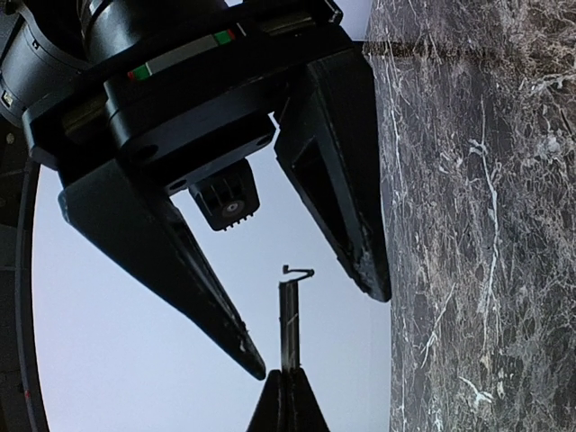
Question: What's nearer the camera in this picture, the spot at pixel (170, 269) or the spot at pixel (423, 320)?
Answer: The spot at pixel (170, 269).

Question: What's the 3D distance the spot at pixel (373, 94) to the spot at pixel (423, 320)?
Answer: Approximately 400 mm.

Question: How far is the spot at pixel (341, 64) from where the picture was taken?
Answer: Approximately 73 mm.

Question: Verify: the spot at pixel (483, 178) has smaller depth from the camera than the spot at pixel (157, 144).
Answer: No.

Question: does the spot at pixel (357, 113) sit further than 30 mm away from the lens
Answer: Yes.

